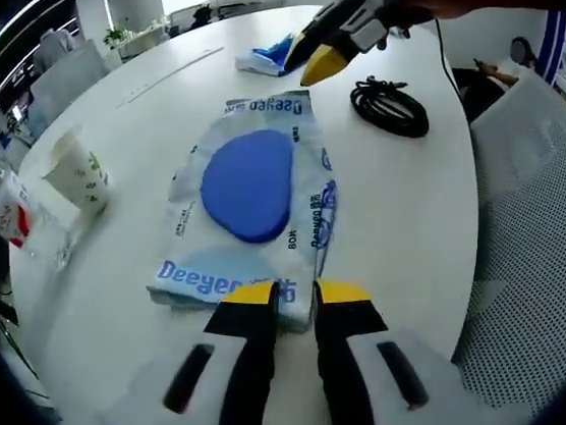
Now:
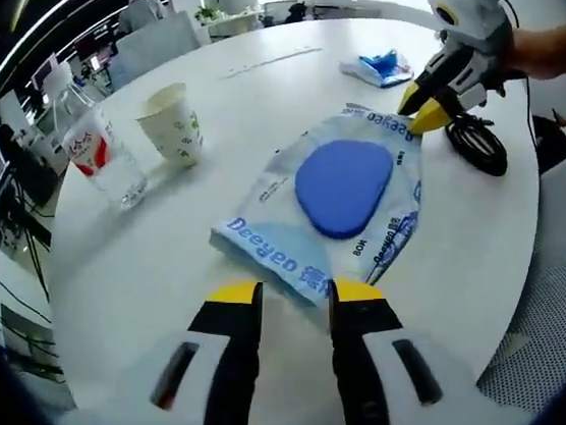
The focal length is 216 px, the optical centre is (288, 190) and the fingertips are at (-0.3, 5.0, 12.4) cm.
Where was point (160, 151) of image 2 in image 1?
[72, 202]
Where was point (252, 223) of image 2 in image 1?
[181, 261]
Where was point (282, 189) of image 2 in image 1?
[193, 214]
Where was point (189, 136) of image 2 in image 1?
[92, 179]
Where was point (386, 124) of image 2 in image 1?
[270, 107]
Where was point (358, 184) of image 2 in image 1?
[265, 177]
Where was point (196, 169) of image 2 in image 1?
[109, 209]
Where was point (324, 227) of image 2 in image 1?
[249, 235]
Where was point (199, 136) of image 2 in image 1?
[102, 175]
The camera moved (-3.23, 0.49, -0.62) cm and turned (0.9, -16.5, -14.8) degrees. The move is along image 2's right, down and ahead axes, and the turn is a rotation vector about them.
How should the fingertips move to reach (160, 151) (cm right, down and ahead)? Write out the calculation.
In image 1: (72, 202)
Lens distortion: too large to triangulate
Depth ≈ 19.7 cm
Right of the camera ≈ -13.6 cm
Down from the camera ≈ -4.2 cm
From the fingertips = (right, down, depth) - fingertips = (-13.6, -4.2, 19.7) - (-0.3, 5.0, 12.4) = (-13.3, -9.2, 7.3) cm
Between the fingers? no
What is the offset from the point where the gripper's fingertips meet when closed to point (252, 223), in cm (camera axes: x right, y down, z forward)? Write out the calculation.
In image 1: (181, 261)
Lens distortion: too large to triangulate
Depth ≈ 15.9 cm
Right of the camera = (x - centre x) * depth / focal length = (252 - 288) * 15.9 / 216 = -2.6 cm
Down from the camera = (y - centre y) * depth / focal length = (223 - 190) * 15.9 / 216 = 2.4 cm
From the fingertips = (right, down, depth) - fingertips = (-2.6, 2.4, 15.9) - (-0.3, 5.0, 12.4) = (-2.3, -2.6, 3.5) cm
Between the fingers? no
